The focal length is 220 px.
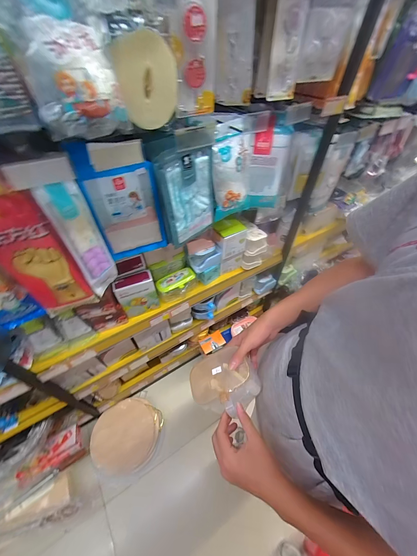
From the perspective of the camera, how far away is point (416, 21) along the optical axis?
26.65 inches

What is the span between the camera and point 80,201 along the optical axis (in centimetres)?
50.7

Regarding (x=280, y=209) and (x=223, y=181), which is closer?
(x=223, y=181)

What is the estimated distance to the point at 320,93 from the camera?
2.219 ft

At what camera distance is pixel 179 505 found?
3.673 ft

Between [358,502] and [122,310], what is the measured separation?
773 millimetres

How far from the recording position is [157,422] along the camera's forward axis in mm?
1192

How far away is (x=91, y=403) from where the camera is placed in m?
1.106

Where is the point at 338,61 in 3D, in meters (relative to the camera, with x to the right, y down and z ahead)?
(0.379, -0.631, 0.642)

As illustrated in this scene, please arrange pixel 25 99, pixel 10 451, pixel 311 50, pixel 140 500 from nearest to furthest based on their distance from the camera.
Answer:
pixel 25 99 → pixel 311 50 → pixel 10 451 → pixel 140 500

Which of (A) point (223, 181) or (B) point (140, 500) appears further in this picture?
(B) point (140, 500)

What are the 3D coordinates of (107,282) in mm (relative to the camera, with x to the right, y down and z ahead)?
(-317, 15, 691)

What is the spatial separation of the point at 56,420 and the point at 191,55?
1.511m

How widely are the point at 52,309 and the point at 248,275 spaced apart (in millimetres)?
816

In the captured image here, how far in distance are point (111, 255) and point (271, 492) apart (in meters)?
0.634

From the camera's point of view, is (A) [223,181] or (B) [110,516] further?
(B) [110,516]

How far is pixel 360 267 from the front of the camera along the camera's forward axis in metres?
0.449

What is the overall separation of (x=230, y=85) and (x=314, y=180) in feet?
1.772

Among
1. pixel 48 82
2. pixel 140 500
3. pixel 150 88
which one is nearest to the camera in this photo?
pixel 48 82

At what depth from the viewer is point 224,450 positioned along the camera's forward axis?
371mm

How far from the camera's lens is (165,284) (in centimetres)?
92.2

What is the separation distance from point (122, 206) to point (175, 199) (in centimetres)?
13.8

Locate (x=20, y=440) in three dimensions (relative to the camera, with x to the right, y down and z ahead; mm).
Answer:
(-891, 767, 1041)
